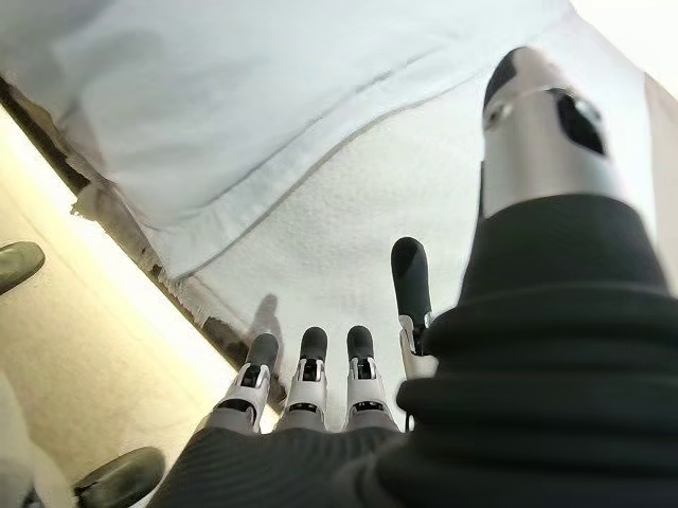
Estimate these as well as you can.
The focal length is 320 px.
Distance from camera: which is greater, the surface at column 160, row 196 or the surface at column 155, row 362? The surface at column 155, row 362 is the more distant one.
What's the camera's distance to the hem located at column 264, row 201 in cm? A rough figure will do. About 34cm.
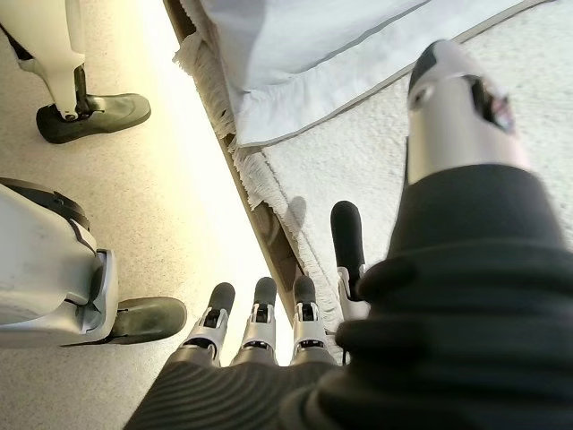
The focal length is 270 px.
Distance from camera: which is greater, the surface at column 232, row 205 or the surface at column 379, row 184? The surface at column 232, row 205 is the more distant one.
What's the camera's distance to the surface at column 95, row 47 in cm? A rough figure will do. About 57cm.
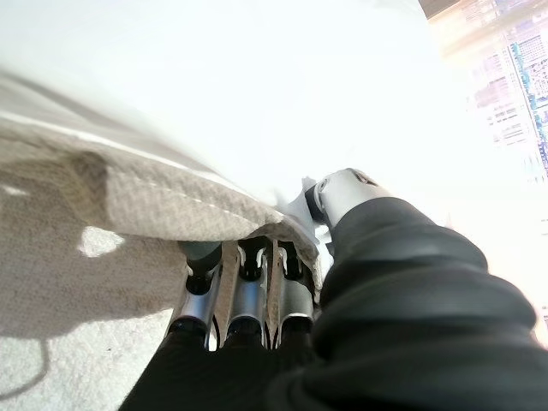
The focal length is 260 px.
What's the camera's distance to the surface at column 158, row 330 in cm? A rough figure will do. About 14cm.
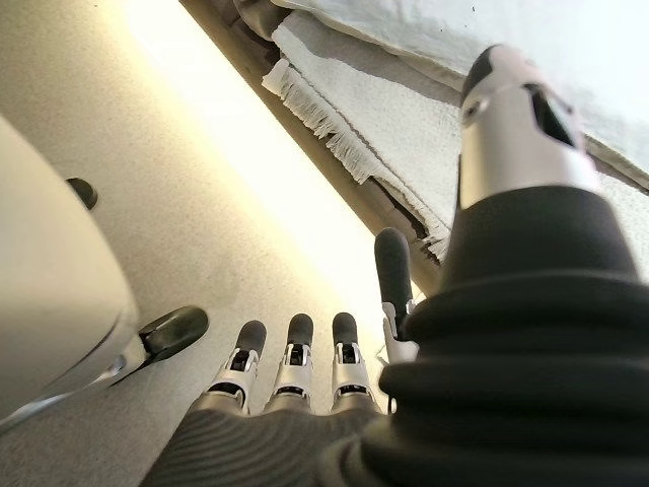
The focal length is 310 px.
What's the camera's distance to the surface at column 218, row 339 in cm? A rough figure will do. About 58cm.
